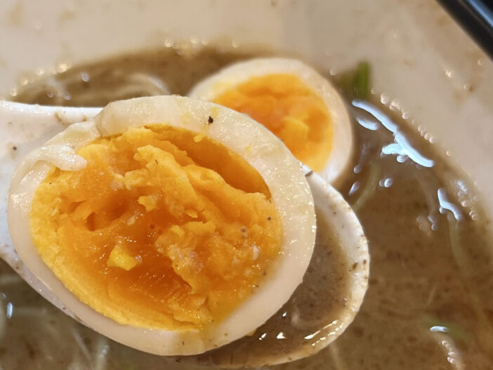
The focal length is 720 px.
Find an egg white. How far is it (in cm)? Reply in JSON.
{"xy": [220, 132], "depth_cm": 11.8}
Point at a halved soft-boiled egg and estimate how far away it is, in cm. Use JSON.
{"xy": [164, 222], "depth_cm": 11.5}
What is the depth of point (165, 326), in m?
0.117
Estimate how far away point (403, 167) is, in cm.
15.8
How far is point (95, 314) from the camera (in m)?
0.118
